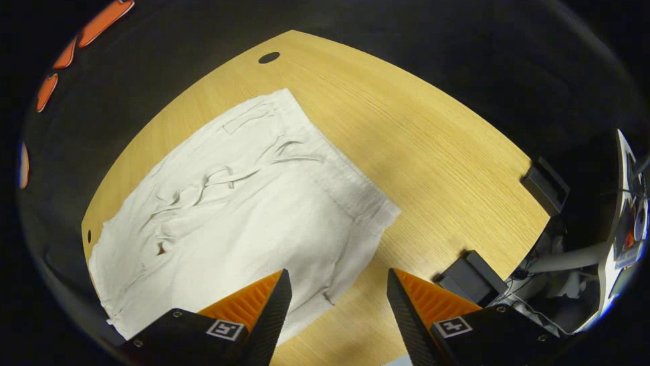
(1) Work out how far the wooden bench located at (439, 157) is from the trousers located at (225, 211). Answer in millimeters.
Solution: 276
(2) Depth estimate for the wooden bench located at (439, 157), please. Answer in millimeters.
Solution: 237
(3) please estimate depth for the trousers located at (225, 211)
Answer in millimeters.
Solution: 243
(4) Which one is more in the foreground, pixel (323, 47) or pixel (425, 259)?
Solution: pixel (425, 259)
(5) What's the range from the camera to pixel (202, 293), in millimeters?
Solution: 198
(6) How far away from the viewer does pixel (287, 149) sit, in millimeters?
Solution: 268
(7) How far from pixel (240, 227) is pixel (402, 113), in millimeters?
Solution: 274
